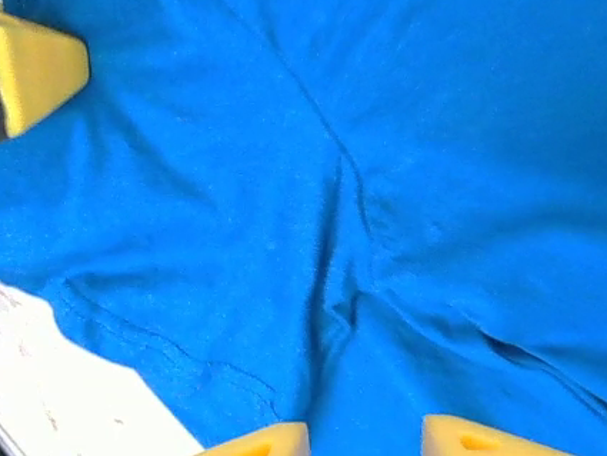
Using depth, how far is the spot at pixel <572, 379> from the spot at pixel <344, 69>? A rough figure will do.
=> 12 cm
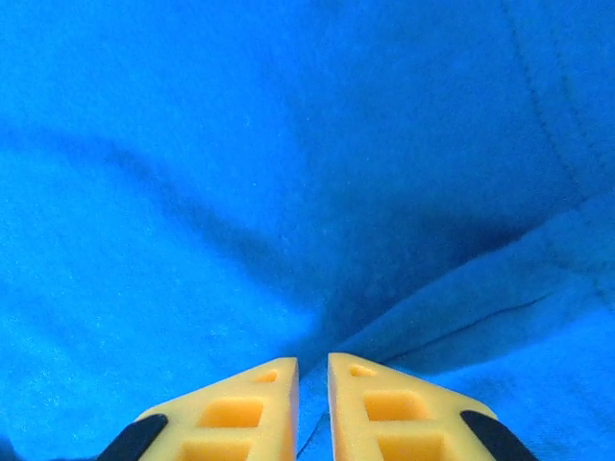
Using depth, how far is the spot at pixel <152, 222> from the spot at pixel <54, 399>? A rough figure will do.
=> 11 cm
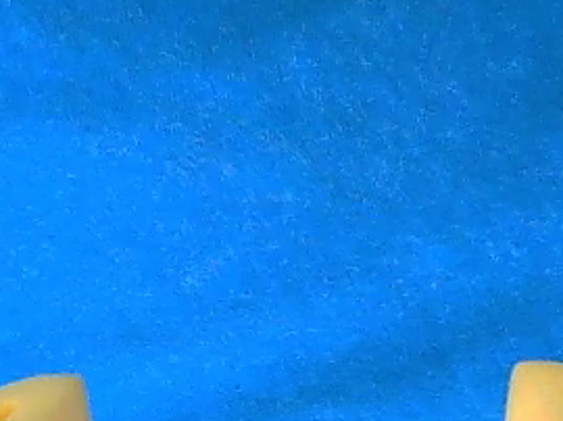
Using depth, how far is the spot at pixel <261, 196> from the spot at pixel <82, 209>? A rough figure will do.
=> 3 cm
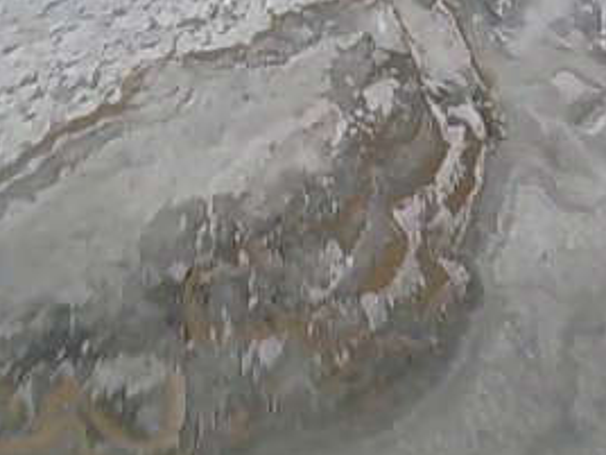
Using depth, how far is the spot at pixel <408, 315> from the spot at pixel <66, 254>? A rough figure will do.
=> 6 cm
